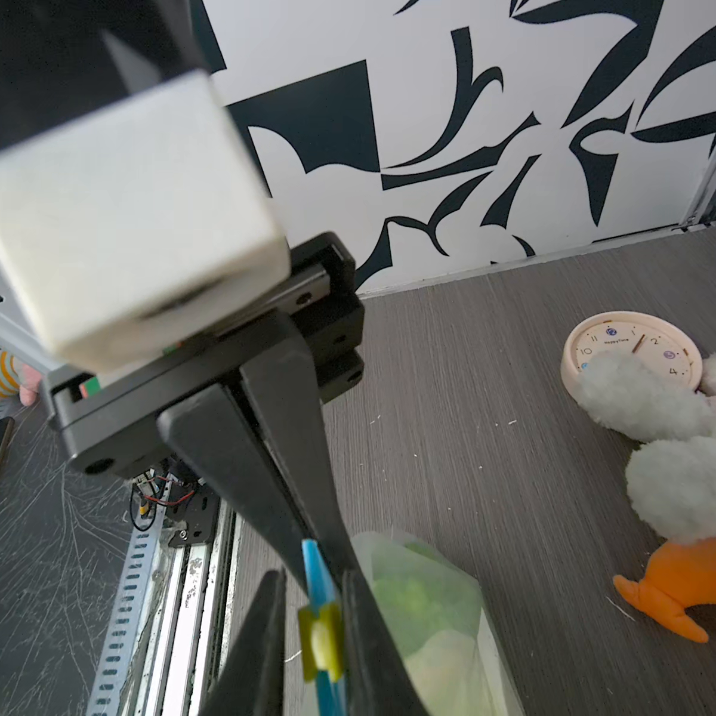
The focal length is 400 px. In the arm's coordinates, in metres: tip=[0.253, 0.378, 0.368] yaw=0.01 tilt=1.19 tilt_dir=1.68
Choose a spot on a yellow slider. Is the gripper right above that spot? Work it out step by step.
Yellow slider: pixel (321, 638)
Spot straight below the gripper: (418, 698)
Error right in the picture: about -0.001 m
Error up in the picture: about -0.009 m, after correcting for the viewing angle (in raw pixels, the point is above the landing spot)
Picture right, in the arm's axes = (cos(yaw), sin(yaw)) = (cos(0.01), sin(0.01)) = (1.000, 0.010)
Picture up, in the arm's axes = (-sin(yaw), cos(yaw)) = (-0.010, 1.000)
Move = error right * picture right + error up * picture up = -0.001 * (1.000, 0.010) + (-0.009) * (-0.010, 1.000) = (-0.001, -0.009) m
Target = tip + move = (0.253, 0.378) + (-0.001, -0.009) = (0.252, 0.369) m
Distance to move = sqrt((-0.001)^2 + (-0.009)^2) = 0.009 m
Lined up (within 0.02 m)? 0.009 < 0.02, so yes
